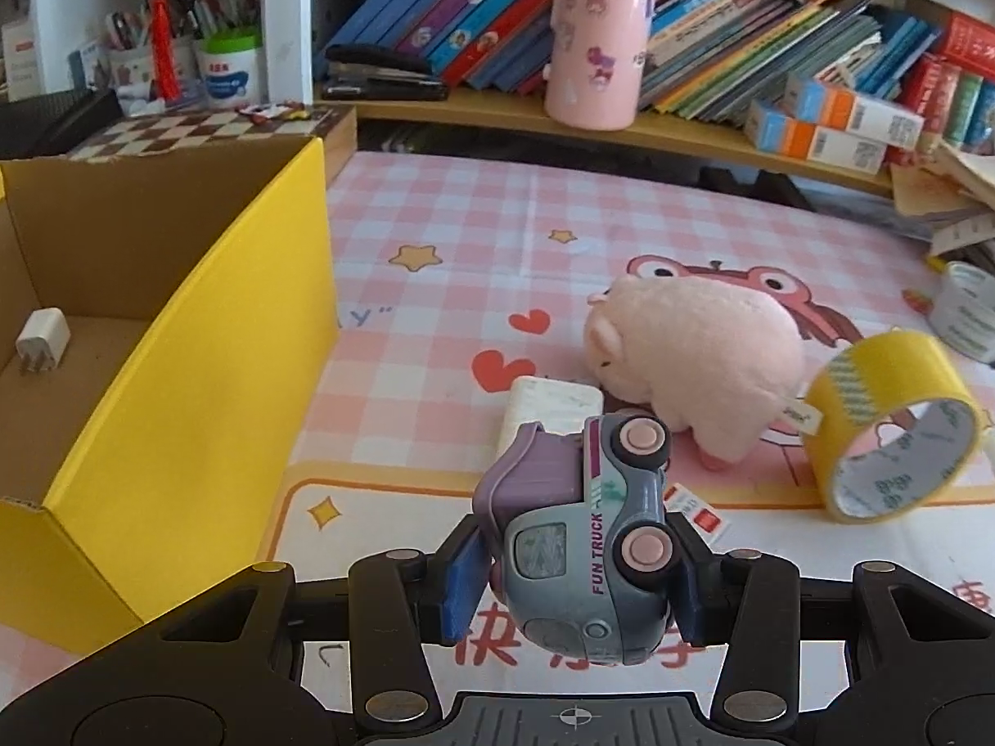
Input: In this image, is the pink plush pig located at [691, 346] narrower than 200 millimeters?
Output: Yes.
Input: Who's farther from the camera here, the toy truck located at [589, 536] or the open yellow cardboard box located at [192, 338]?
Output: The open yellow cardboard box.
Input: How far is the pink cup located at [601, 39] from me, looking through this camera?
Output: About 462 millimeters.
